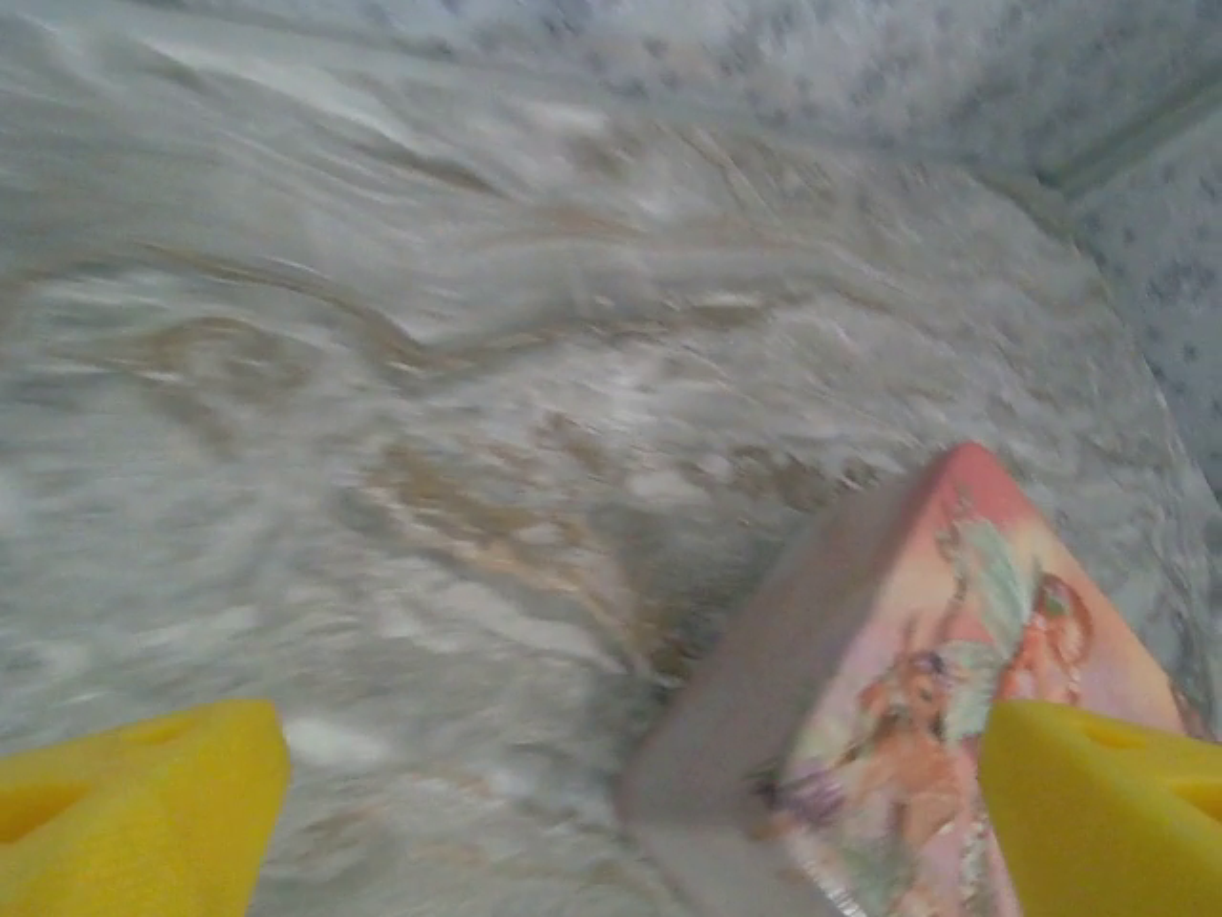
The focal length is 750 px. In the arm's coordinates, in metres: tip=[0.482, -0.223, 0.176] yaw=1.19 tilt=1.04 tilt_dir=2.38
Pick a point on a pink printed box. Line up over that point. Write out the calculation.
Pink printed box: pixel (804, 782)
Where the gripper would land: (329, 790)
Offset right in the image ~ 0.101 m
Offset up in the image ~ 0.002 m
Image right, in the arm's axes = (cos(yaw), sin(yaw)) = (cos(1.19), sin(1.19)) = (0.372, 0.928)
Image up, in the arm's axes = (-sin(yaw), cos(yaw)) = (-0.928, 0.372)
Move = offset right * image right + offset up * image up = 0.101 * (0.372, 0.928) + 0.002 * (-0.928, 0.372) = (0.036, 0.094) m
Target = tip + move = (0.482, -0.223) + (0.036, 0.094) = (0.518, -0.129) m
Length of the move = sqrt(0.036**2 + 0.094**2) = 0.101 m
Lined up before the move (within 0.02 m)? 0.101 >= 0.02, so no
